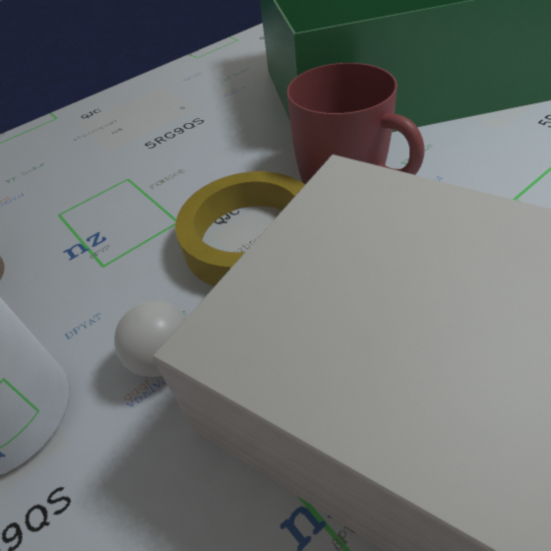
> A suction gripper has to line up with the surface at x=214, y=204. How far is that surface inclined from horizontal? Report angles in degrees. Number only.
90
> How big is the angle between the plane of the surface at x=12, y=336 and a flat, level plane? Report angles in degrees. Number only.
90
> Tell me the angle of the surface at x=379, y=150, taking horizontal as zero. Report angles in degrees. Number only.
86
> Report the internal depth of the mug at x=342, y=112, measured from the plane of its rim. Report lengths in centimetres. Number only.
7.2
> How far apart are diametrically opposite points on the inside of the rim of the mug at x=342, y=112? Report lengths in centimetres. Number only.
7.6
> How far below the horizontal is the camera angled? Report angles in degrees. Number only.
47
